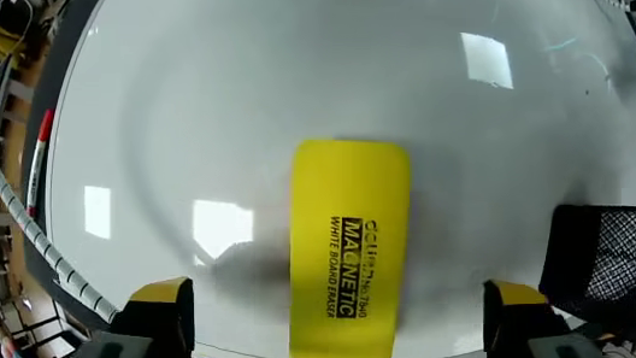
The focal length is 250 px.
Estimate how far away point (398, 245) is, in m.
0.098
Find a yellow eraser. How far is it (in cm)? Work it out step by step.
Pixel: (349, 183)
Edge pixels: (290, 253), (404, 256)
Size in the image = √((404 - 290)² + (256 - 253)²) = 114 px
Physical size ≈ 4.6 cm
Distance = focal length · physical size / size in the image = 250 · 4.6 / 114 = 10.1 cm
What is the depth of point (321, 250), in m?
0.096
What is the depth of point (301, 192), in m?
0.097
